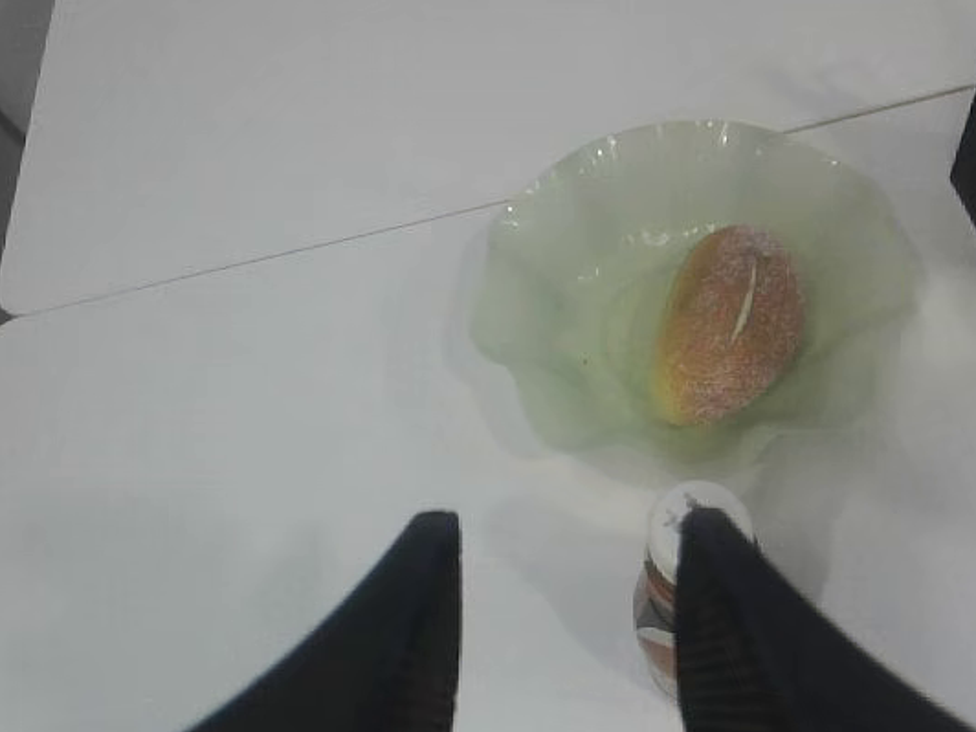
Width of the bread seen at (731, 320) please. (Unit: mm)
67 millimeters, roughly.

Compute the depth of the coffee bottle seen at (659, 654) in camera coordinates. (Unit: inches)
The coffee bottle seen at (659, 654) sits about 13.0 inches away.

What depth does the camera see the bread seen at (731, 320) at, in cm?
That's 42.8 centimeters.

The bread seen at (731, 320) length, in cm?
It's about 10.2 centimeters long.

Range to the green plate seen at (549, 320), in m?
It's roughly 0.498 meters from the lens.

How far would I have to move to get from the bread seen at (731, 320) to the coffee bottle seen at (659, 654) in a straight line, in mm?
That's roughly 164 millimeters.

